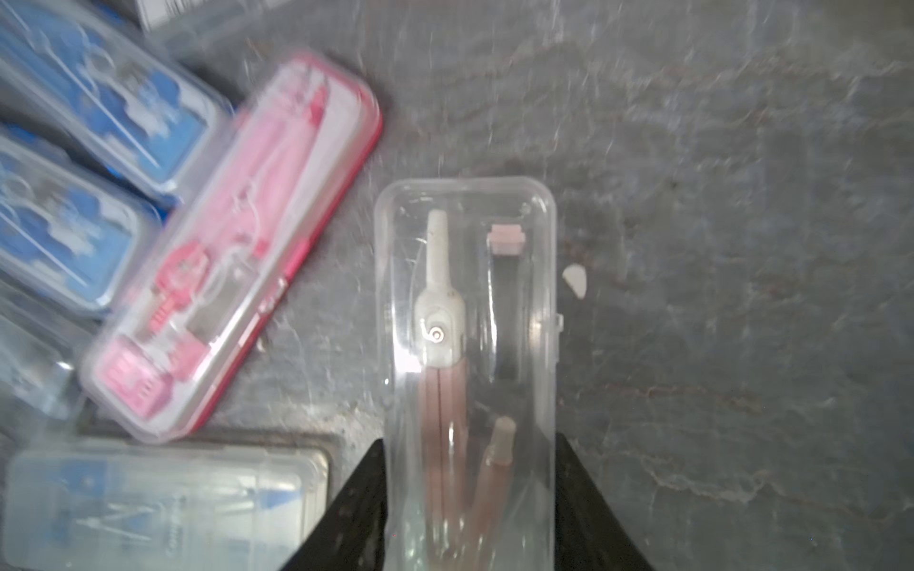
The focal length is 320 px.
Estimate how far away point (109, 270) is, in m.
0.137
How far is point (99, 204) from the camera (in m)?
0.141
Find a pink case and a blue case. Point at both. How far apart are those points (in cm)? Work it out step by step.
Pink case: at (163, 359), depth ≈ 12.7 cm
Blue case: at (144, 115), depth ≈ 14.1 cm
Difference in the image plane ≈ 9.9 cm
Depth difference = 14.1 - 12.7 = 1.4 cm
Total distance = √(difference in the image plane² + depth difference²) = √(9.9² + 1.4²) = 10.0 cm
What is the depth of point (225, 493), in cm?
11.9
